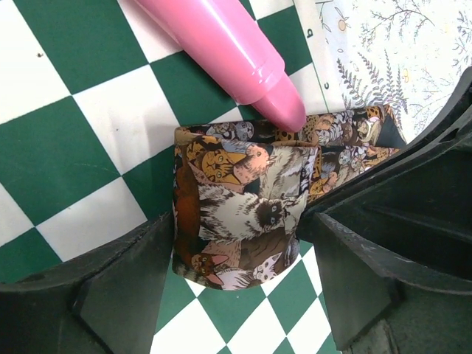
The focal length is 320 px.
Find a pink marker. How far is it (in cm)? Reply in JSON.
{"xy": [211, 26], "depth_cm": 13.0}
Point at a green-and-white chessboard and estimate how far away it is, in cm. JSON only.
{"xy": [67, 88], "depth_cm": 12.3}
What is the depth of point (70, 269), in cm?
8.0
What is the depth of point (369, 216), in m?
0.14
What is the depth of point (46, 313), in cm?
5.6
